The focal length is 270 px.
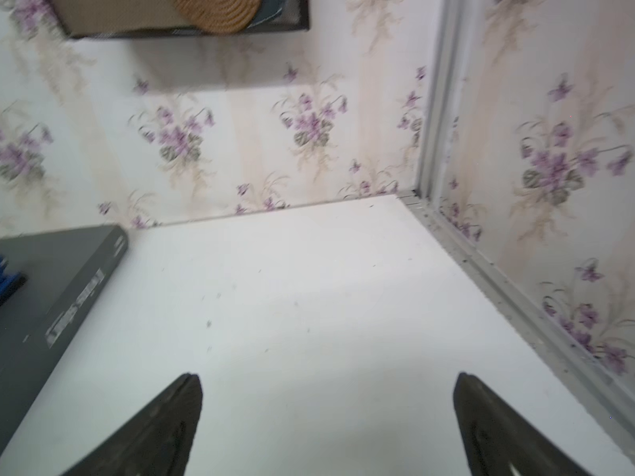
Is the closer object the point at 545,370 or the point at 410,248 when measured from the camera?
the point at 545,370

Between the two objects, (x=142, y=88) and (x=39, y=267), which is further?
(x=142, y=88)

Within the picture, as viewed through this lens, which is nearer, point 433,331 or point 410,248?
point 433,331

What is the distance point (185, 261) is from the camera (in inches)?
14.48

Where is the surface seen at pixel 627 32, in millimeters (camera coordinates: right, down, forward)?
(280, -173, 238)

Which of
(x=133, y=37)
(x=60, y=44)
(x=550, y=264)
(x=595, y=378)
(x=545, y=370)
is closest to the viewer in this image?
(x=545, y=370)

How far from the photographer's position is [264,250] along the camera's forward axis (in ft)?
1.246

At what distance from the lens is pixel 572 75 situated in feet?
0.930

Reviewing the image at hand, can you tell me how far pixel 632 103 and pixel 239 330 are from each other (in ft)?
1.378

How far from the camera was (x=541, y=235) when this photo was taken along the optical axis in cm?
33.2

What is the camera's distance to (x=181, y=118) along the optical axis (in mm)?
418

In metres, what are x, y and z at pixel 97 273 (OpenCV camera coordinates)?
(-0.259, 0.039, 0.316)

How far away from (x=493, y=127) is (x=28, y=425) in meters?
0.586

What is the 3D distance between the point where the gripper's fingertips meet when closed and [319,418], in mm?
141

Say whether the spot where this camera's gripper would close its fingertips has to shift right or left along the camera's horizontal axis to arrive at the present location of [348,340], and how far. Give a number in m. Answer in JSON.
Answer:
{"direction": "right", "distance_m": 0.030}

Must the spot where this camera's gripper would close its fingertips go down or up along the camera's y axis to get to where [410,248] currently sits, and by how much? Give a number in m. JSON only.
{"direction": "up", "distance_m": 0.037}

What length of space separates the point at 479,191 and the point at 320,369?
0.362 metres

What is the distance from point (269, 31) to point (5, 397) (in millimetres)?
401

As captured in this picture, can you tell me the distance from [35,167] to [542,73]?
0.722m

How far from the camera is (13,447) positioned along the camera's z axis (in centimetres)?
20.0

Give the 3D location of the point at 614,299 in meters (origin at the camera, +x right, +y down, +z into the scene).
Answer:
(0.298, 0.058, 0.265)

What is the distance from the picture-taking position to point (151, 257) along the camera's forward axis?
1.236 feet

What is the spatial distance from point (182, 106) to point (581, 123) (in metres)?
0.509

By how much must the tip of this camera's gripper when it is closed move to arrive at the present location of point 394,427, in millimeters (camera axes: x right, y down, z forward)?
(58, 85, 108)

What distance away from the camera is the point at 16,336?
0.230m

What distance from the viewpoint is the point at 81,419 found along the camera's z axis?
0.214m

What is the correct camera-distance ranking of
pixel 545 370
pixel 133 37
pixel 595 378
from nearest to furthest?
pixel 545 370 < pixel 595 378 < pixel 133 37
